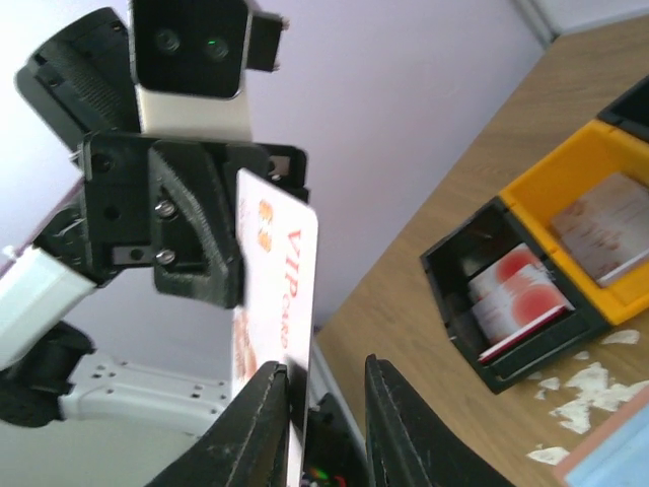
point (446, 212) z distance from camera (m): 0.65
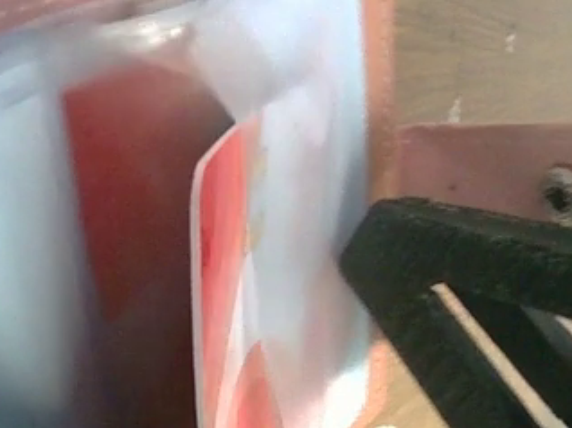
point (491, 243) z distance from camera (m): 0.11
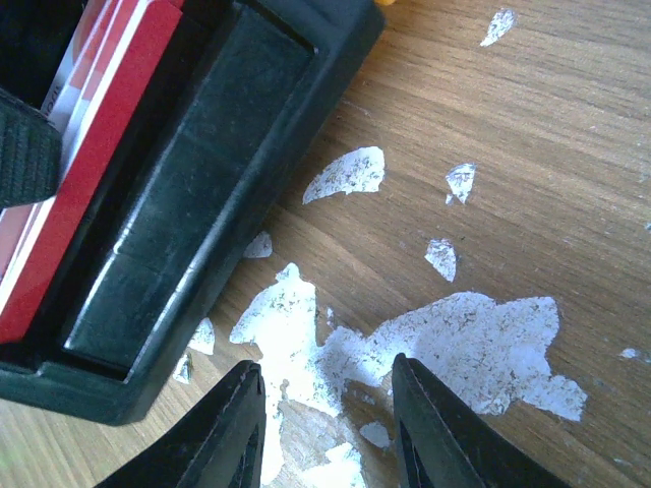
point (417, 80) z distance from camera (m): 0.11
